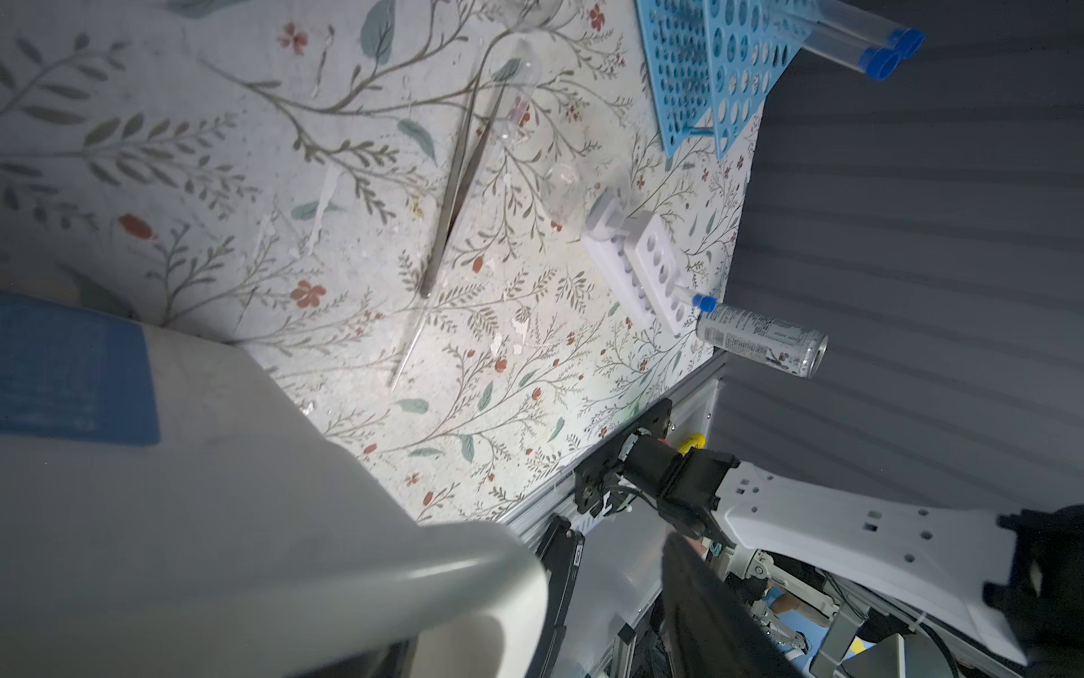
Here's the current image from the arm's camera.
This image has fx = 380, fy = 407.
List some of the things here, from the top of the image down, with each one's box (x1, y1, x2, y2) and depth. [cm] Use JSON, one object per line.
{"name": "blue test tube rack", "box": [637, 0, 913, 160], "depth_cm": 27.5}
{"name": "clear tube with blue cap", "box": [772, 15, 901, 81], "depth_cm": 25.3}
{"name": "metal tweezers", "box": [419, 83, 506, 298], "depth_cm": 22.7}
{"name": "clear tube with blue cap", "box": [672, 285, 719, 314], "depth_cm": 32.9}

